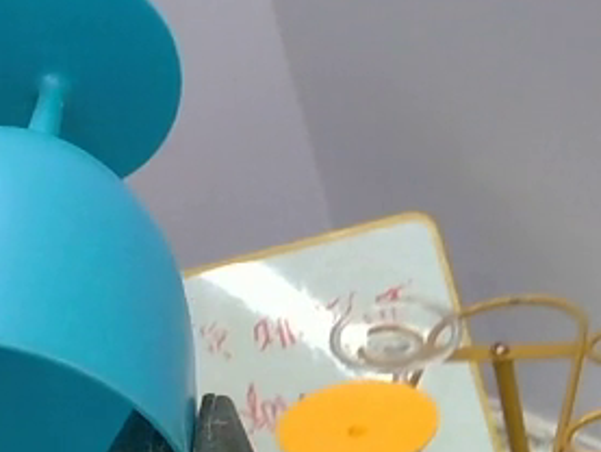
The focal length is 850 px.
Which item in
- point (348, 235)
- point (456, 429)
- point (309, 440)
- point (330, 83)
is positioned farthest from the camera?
point (330, 83)

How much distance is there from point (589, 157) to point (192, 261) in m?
0.453

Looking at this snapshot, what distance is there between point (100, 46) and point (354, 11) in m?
0.685

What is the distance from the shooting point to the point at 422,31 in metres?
0.828

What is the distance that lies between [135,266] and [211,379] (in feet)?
2.330

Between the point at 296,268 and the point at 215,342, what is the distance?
0.357ft

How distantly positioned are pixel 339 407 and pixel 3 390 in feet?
1.019

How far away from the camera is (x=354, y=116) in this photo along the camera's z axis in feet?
3.174

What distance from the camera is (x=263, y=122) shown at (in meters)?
1.019

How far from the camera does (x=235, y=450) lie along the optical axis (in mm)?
110

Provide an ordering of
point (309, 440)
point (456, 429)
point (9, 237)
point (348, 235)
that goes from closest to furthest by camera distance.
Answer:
point (9, 237), point (309, 440), point (456, 429), point (348, 235)

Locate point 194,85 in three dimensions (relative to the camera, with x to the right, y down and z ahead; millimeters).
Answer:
(-120, -155, 962)

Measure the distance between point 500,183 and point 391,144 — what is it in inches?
5.81

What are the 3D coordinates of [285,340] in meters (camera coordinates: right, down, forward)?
(-0.016, 0.113, 0.836)

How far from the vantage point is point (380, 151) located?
0.951 metres

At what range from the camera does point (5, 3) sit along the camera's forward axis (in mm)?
230

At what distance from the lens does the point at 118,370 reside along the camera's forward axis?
0.111 meters

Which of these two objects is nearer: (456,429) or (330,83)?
(456,429)

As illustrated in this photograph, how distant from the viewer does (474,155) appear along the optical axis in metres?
0.839

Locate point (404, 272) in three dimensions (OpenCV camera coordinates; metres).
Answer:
(0.100, 0.047, 0.845)

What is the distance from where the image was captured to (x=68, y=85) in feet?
0.795

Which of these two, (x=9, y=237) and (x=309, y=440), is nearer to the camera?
(x=9, y=237)

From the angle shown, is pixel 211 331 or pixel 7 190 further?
pixel 211 331
